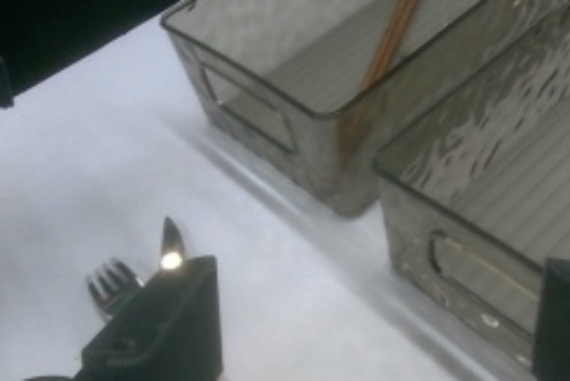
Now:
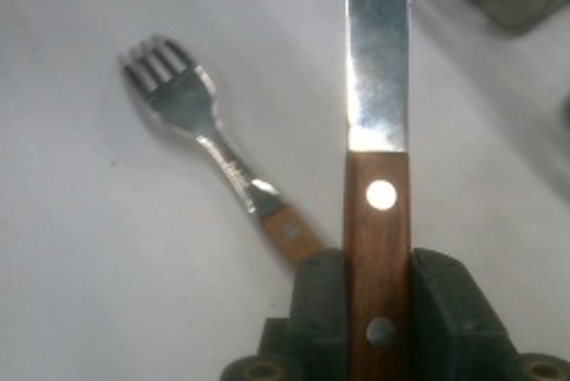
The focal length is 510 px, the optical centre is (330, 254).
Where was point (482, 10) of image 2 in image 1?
[328, 206]
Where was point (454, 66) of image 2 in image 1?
[314, 247]
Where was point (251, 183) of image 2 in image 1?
hidden
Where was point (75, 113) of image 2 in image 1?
[50, 326]
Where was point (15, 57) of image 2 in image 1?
[9, 293]
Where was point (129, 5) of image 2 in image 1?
[89, 244]
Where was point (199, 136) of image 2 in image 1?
hidden
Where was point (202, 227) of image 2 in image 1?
out of view
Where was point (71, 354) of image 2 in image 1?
out of view
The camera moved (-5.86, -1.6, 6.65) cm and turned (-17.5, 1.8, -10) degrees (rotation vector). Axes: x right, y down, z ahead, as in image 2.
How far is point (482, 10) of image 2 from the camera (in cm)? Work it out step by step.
Match in image 1: (328, 206)
Lens distortion: small
Without the rotation = (328, 206) rotated by (17.5, -1.8, 10) degrees = (335, 39)
Shift in x = 335 - 482 = -147 px
Pixels from centre = 335 - 330 = 5 px
Depth = (focal length * move right - pixels from centre * move ahead) / shift = (510 * (-5.86) - 5 * 6.65) / (-147) = (-2988.6 - 33.25) / (-147) = -3021.85 / (-147) = 20.6 cm
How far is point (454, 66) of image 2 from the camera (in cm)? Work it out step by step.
Match in image 1: (314, 247)
Lens distortion: small
Without the rotation = (314, 247) rotated by (17.5, -1.8, 10) degrees = (312, 82)
Shift in x = 312 - 454 = -142 px
Pixels from centre = 312 - 330 = -18 px
Depth = (focal length * move right - pixels from centre * move ahead) / shift = (510 * (-5.86) - (-18) * 6.65) / (-142) = (-2988.6 - (-119.7)) / (-142) = -2868.9 / (-142) = 20.2 cm
